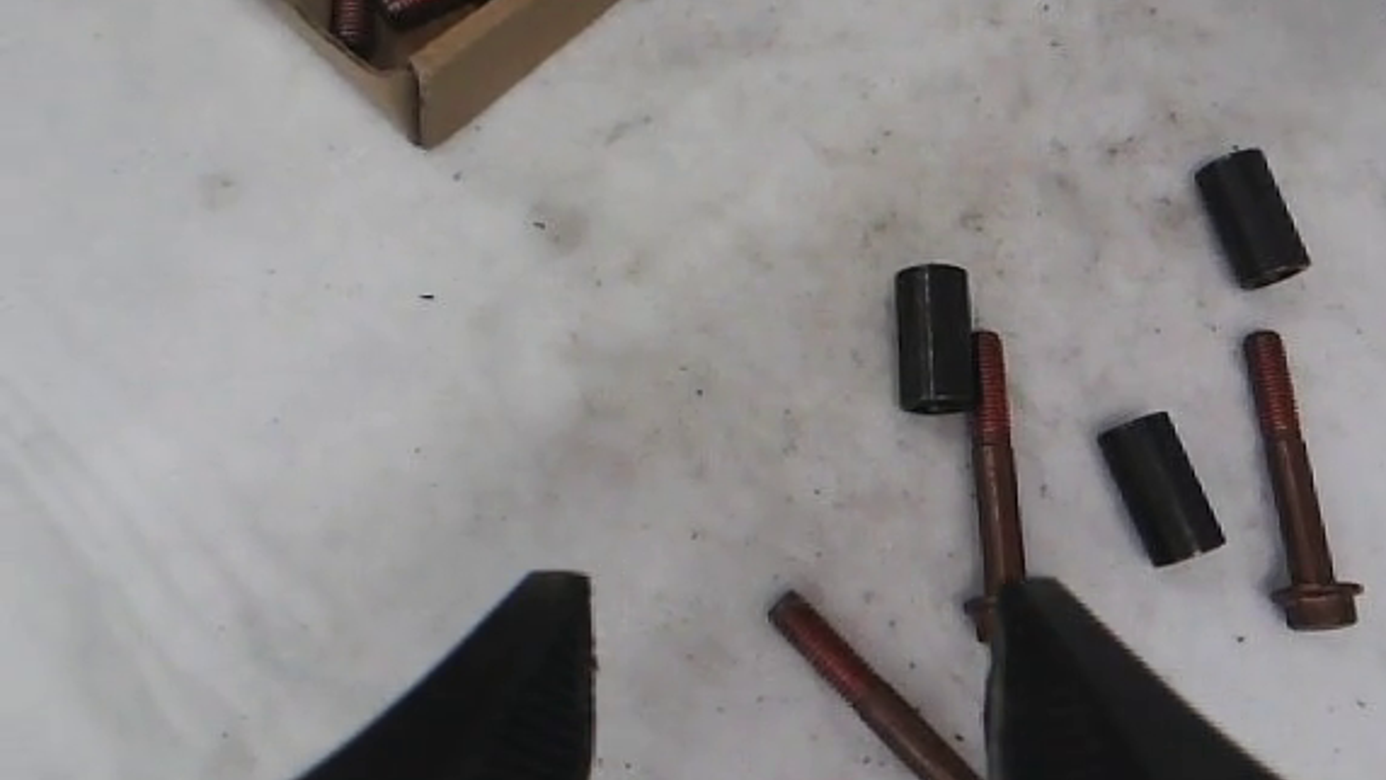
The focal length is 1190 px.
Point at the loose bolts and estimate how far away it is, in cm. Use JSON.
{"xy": [1297, 480], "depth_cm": 29.0}
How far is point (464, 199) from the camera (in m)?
0.283
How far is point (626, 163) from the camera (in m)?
0.293
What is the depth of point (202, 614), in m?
0.246
